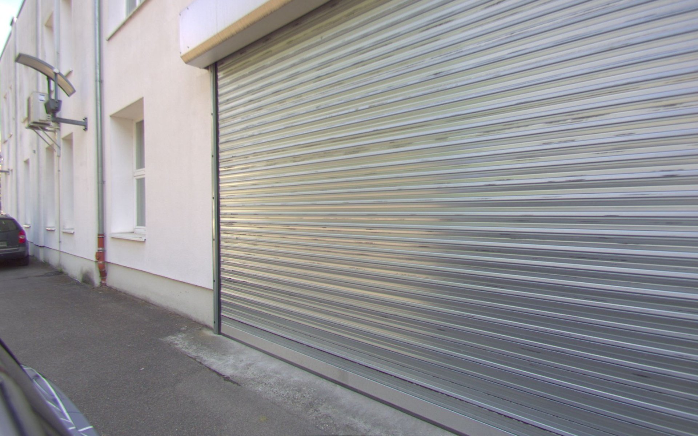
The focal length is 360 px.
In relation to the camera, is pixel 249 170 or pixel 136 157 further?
pixel 136 157

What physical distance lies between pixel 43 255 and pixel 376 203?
40.3ft

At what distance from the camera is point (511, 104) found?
2.15 meters

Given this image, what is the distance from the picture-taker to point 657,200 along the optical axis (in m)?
1.71

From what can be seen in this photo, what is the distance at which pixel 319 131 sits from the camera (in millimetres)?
3168

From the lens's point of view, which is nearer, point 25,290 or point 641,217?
point 641,217

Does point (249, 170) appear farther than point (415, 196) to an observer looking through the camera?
Yes

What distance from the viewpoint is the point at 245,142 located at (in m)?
3.95

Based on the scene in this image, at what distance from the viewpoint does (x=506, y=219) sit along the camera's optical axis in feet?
7.12

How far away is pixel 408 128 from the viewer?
2607 mm

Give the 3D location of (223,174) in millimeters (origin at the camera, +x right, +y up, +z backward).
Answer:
(-1420, 489, -4296)

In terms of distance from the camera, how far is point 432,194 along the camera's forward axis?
249cm

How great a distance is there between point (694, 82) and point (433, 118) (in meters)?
1.28

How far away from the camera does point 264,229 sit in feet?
12.2

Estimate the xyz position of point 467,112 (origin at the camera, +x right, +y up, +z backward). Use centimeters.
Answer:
(75, 62, -220)

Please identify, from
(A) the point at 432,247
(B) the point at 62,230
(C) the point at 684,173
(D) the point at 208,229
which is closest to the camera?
(C) the point at 684,173

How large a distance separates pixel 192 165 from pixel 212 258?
124 centimetres

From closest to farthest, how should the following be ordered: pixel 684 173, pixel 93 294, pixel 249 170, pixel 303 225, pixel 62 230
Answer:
pixel 684 173 < pixel 303 225 < pixel 249 170 < pixel 93 294 < pixel 62 230

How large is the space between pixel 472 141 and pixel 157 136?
4.90 meters

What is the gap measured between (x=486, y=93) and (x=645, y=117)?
79cm

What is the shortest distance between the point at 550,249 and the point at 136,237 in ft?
24.3

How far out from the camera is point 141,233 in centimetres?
713

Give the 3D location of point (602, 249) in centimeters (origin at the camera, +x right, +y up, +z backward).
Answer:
(131, -16, -184)
